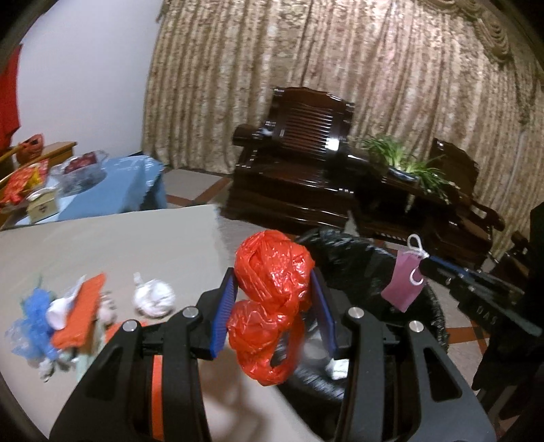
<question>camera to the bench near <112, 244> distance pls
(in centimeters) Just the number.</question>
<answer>33.1</answer>
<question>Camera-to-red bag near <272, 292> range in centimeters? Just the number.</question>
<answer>9.9</answer>
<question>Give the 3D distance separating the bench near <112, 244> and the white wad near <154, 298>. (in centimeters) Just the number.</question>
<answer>20.7</answer>
